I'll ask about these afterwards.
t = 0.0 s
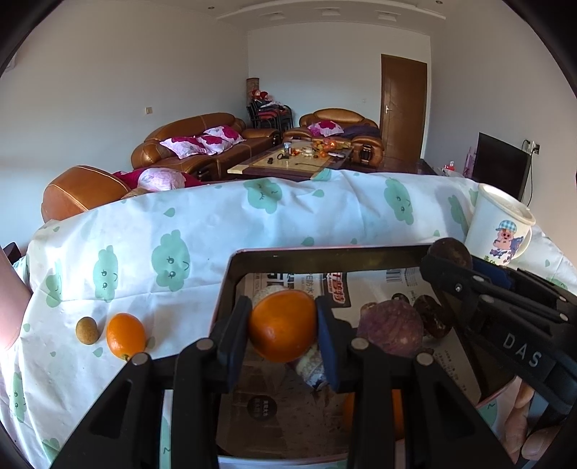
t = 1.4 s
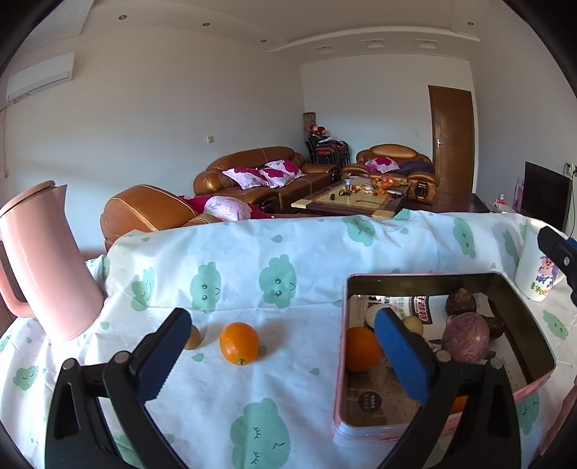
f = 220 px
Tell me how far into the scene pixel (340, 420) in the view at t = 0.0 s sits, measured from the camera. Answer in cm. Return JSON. {"answer_cm": 10.5}
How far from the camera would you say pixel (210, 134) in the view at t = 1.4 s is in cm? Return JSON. {"answer_cm": 248.6}
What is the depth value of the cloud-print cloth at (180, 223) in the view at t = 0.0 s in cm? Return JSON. {"answer_cm": 22.1}
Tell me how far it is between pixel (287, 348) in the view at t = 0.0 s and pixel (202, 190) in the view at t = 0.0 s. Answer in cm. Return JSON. {"answer_cm": 20.9}
